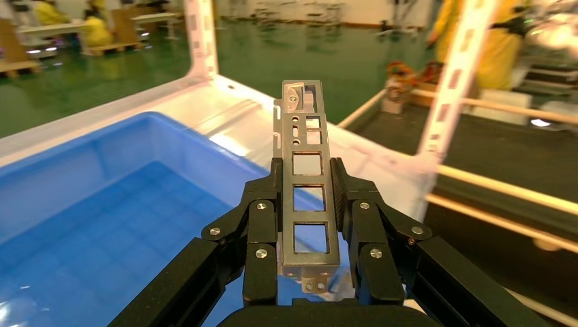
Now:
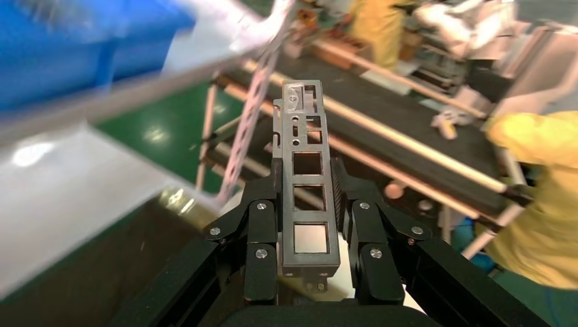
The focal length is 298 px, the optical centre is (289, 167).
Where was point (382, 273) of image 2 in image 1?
on the gripper
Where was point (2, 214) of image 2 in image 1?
out of view
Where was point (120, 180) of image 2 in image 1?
hidden
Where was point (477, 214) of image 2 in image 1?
out of view
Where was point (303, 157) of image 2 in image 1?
moved
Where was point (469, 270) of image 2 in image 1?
on the gripper
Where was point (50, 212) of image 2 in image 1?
out of view
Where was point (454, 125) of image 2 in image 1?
out of view
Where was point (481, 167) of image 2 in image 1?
out of view
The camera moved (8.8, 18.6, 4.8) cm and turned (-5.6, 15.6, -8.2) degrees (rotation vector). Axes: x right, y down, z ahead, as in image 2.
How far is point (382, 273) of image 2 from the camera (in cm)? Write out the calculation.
Match in image 1: it moves with the camera, so can't triangulate
Depth by eye: about 8.8 cm
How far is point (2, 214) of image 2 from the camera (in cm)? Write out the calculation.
Match in image 1: out of view, so can't triangulate
Depth by eye: about 49.1 cm
